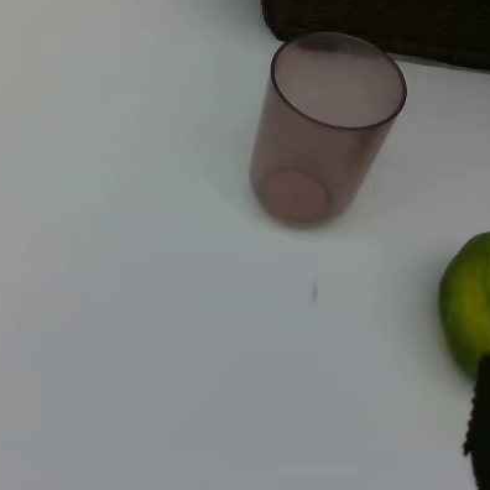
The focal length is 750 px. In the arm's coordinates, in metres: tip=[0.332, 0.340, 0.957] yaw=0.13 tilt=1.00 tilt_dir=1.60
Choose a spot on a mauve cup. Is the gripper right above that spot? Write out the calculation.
Mauve cup: at (335, 97)
Going straight down, the gripper lands: below the image
Gap right in the image ≈ 0.095 m
Gap up in the image ≈ 0.227 m
Image right, in the arm's axes = (cos(yaw), sin(yaw)) = (cos(0.13), sin(0.13)) = (0.992, 0.130)
Image up, in the arm's axes = (-sin(yaw), cos(yaw)) = (-0.130, 0.992)
Move = gap right × image right + gap up × image up = 0.095 × (0.992, 0.130) + 0.227 × (-0.130, 0.992) = (0.065, 0.238) m
Goal = tip + move = (0.332, 0.340) + (0.065, 0.238) = (0.397, 0.578) m
Length of the move = √(0.065² + 0.238²) = 0.247 m
Lined up (within 0.02 m)? 0.247 ≥ 0.02, so no
